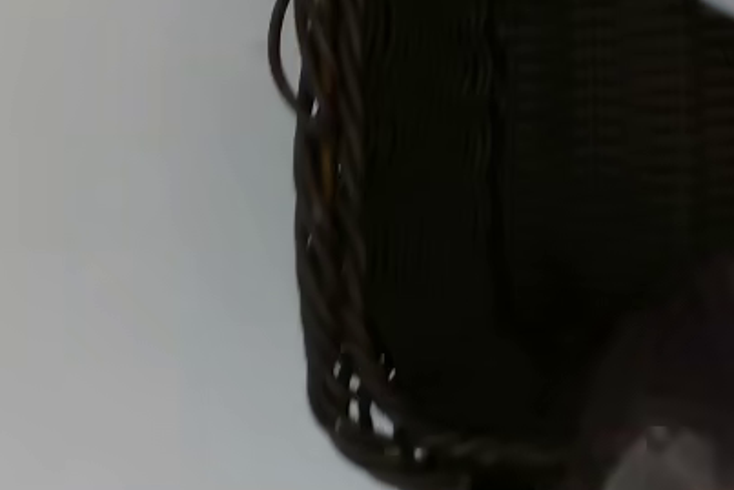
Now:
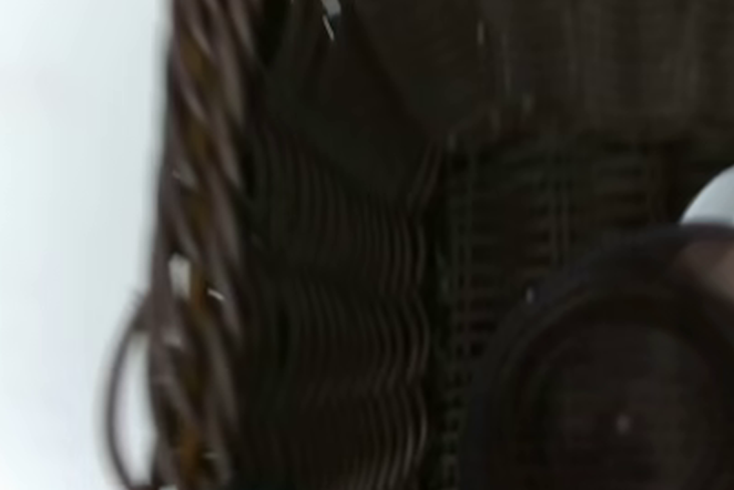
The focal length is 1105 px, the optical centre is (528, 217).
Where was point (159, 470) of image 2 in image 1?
[309, 88]
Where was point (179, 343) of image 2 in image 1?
[321, 0]
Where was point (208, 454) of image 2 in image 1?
[344, 80]
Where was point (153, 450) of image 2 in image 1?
[305, 73]
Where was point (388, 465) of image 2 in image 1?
[466, 150]
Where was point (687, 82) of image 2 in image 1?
out of view
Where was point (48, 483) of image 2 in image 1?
[204, 191]
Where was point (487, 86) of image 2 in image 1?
out of view
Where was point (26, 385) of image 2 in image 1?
[183, 117]
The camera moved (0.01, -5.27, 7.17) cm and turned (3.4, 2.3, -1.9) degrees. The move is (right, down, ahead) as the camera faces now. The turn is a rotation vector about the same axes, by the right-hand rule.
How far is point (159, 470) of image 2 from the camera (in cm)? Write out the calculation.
Match in image 1: (309, 88)
Lens distortion: small
Without the rotation = (309, 88) rotated by (-3.4, -2.3, 1.9) degrees = (267, 145)
Parallax in y = 145 - 470 = -325 px
Pixels from centre = 145 - 217 = -72 px
Depth = (focal length * move down - pixels from centre * move ahead) / parallax = (1105 * (-5.27) - (-72) * 7.17) / (-325) = (-5823.35 - (-516.24)) / (-325) = -5307.11 / (-325) = 16.3 cm
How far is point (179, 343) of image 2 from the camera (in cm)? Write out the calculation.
Match in image 1: (321, 0)
Lens distortion: small
Without the rotation = (321, 0) rotated by (-3.4, -2.3, 1.9) degrees = (283, 58)
Parallax in y = 58 - 343 = -285 px
Pixels from centre = 58 - 217 = -159 px
Depth = (focal length * move down - pixels from centre * move ahead) / parallax = (1105 * (-5.27) - (-159) * 7.17) / (-285) = (-5823.35 - (-1140.03)) / (-285) = -4683.32 / (-285) = 16.4 cm
